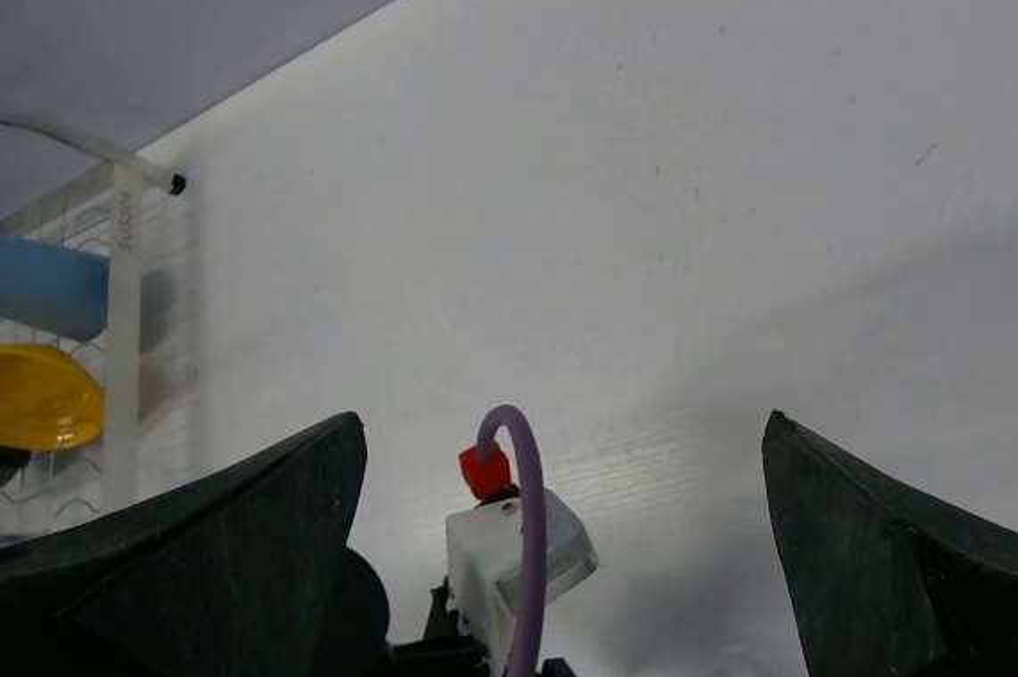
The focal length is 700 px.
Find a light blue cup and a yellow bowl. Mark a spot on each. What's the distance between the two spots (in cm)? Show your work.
Light blue cup: pixel (54, 287), depth ≈ 61.4 cm
Yellow bowl: pixel (49, 396), depth ≈ 62.9 cm
Gap across the image ≈ 9.9 cm
Depth gap = 62.9 - 61.4 = 1.5 cm
Straight-line distance = √(gap across the image² + depth gap²) = √(9.9² + 1.5²) = 10.0 cm
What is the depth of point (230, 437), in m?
0.631
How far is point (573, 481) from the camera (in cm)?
49.1
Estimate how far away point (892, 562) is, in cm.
8.6
